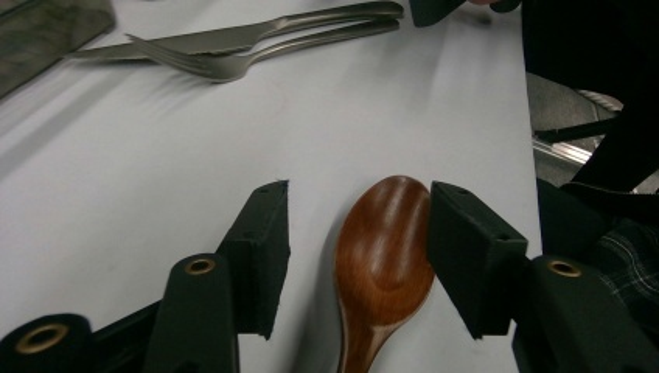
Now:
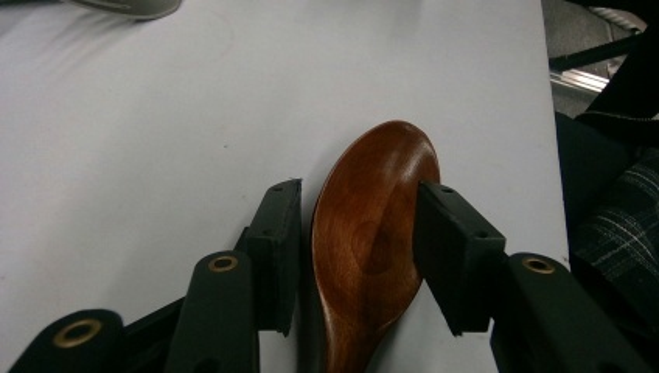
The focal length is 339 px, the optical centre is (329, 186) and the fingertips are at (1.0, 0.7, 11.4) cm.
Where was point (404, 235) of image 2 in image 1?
[414, 261]
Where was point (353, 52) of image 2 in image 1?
[377, 118]
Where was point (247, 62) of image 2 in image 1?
[295, 121]
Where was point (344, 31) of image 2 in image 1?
[371, 101]
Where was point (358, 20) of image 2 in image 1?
[382, 93]
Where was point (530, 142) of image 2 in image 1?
[516, 200]
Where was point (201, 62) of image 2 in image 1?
[260, 119]
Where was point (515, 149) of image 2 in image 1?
[503, 206]
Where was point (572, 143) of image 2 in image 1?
[556, 209]
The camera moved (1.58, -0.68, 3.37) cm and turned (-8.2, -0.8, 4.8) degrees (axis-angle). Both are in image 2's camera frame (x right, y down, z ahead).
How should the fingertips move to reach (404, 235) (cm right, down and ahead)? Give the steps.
Same point in image 1: (414, 261)
Lens distortion: small
Corrected for the turn = (414, 261) rotated by (8.2, 0.8, -4.8) degrees = (421, 204)
Shift in y = 204 - 235 = -31 px
Pixels from centre = 204 - 186 = 18 px
Depth = (focal length × move down - pixels from centre × move ahead) / shift = (339 × (-0.68) - 18 × 3.37) / (-31) = (-230.52 - 60.66) / (-31) = -291.18 / (-31) = 9.4 cm
Right of the camera = (x - centre x) × depth / focal length = (404 - 329) × 9.4 / 339 = 2.1 cm
Down from the camera = (y - centre y) × depth / focal length = (235 - 186) × 9.4 / 339 = 1.4 cm
From the fingertips = (right, down, depth) - fingertips = (2.1, 1.4, 9.4) - (1.0, 0.7, 11.4) = (1.1, 0.7, -2.0) cm
If I closed now, would that point be between the fingertips? yes
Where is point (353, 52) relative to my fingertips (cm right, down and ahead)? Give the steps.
Same point in image 1: (377, 118)
Lens distortion: small
Corrected for the turn = (377, 118) rotated by (8.2, 0.8, -4.8) degrees = (376, 61)
Shift in x = 376 - 353 = 23 px
Pixels from centre = 376 - 329 = 47 px
Depth = (focal length × move right - pixels from centre × move ahead) / shift = (339 × 1.58 - 47 × 3.37) / 23 = (535.62 - 158.39) / 23 = 377.23 / 23 = 16.4 cm
Right of the camera = (x - centre x) × depth / focal length = (353 - 329) × 16.4 / 339 = 1.2 cm
Down from the camera = (y - centre y) × depth / focal length = (52 - 186) × 16.4 / 339 = -6.5 cm
From the fingertips = (right, down, depth) - fingertips = (1.2, -6.5, 16.4) - (1.0, 0.7, 11.4) = (0.2, -7.2, 5.0) cm
If I closed now, would that point be between the fingertips? no
